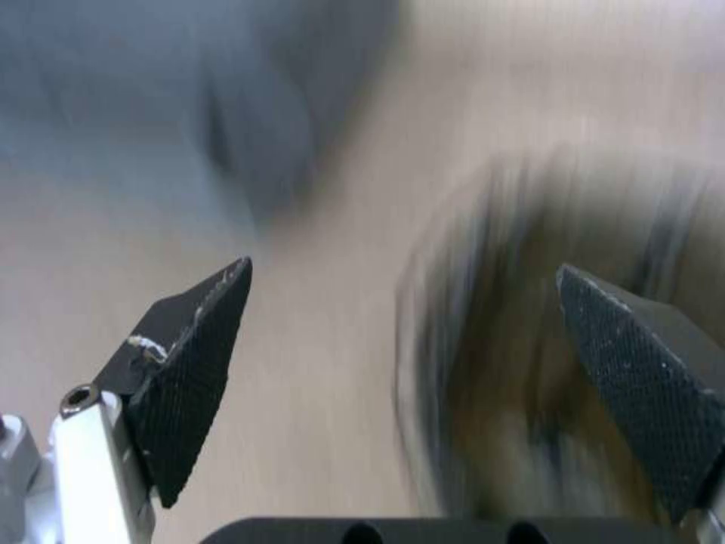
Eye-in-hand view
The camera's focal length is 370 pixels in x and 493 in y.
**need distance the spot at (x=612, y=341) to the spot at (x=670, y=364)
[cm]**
1.6 centimetres.

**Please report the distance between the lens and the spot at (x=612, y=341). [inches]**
3.6 inches.

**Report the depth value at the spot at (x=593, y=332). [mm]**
97 millimetres.

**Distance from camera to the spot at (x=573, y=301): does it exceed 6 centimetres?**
Yes.

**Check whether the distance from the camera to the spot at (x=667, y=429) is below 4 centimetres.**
No.

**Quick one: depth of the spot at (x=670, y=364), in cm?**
7.5 centimetres.

